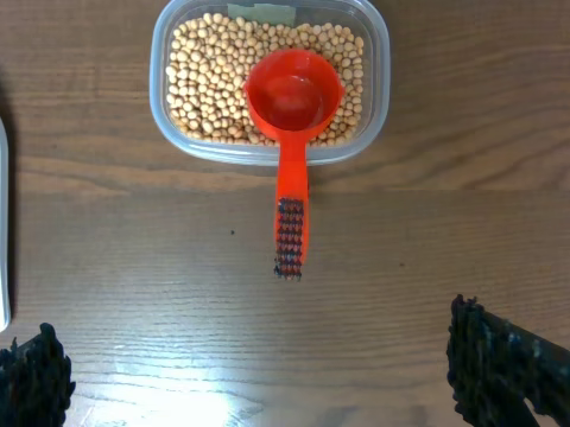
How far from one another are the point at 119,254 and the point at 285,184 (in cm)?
16.4

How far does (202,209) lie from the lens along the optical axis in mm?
321

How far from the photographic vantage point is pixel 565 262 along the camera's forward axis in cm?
35.0

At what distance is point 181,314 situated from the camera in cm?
31.8

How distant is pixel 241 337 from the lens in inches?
12.70

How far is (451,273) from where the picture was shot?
0.341 metres

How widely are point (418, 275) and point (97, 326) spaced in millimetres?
274

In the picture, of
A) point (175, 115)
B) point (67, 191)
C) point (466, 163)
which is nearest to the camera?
point (175, 115)

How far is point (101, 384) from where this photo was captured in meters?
0.310

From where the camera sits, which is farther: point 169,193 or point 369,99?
point 169,193

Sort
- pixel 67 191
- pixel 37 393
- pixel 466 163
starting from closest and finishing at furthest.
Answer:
1. pixel 37 393
2. pixel 67 191
3. pixel 466 163

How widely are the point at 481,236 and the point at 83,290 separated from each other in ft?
1.115

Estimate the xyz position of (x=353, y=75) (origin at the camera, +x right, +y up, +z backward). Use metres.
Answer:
(0.048, 0.100, -0.284)

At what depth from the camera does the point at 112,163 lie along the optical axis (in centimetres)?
31.4

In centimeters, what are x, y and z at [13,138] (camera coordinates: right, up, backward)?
(-23.3, 6.5, -30.5)

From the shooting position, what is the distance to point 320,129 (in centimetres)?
25.4

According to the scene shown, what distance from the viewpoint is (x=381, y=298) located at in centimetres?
33.5

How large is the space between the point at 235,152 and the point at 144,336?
17.9 centimetres

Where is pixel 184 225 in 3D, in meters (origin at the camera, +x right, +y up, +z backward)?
(-0.085, -0.011, -0.319)

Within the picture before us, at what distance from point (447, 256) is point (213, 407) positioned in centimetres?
23.5

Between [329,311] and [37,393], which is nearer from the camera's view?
[37,393]

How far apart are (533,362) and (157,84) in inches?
9.69

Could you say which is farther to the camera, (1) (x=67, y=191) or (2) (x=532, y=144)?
(2) (x=532, y=144)
